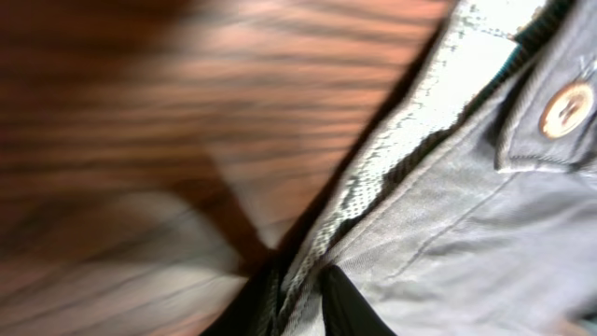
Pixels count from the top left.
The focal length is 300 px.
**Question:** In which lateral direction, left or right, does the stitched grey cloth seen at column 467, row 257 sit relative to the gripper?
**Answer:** My answer: right.

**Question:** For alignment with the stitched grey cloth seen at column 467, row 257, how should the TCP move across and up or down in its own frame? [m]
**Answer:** It's 0.078m to the right and 0.025m down in the gripper's frame.

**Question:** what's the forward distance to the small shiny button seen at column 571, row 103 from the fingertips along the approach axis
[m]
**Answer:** 0.026m along the approach axis.

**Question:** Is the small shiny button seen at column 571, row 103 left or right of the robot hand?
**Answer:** Should be right.

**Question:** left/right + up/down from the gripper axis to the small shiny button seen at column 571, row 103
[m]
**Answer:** To line the gripper up with the small shiny button seen at column 571, row 103 in its own frame, it should move 0.088m to the right and 0.049m up.

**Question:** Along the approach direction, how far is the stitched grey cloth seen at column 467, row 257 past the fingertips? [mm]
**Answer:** About 36mm along the axis.

